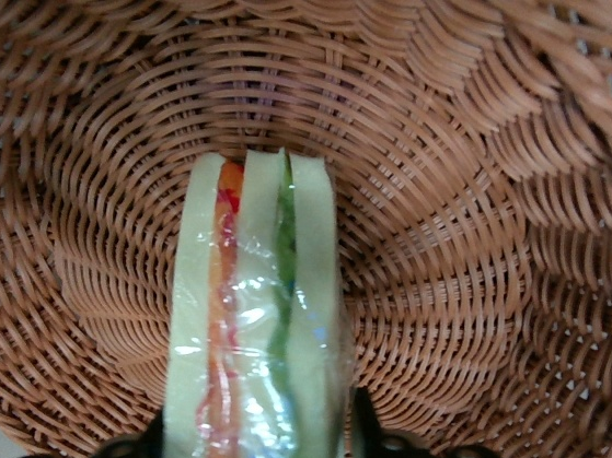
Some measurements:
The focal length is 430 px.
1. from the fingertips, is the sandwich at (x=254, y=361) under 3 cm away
No
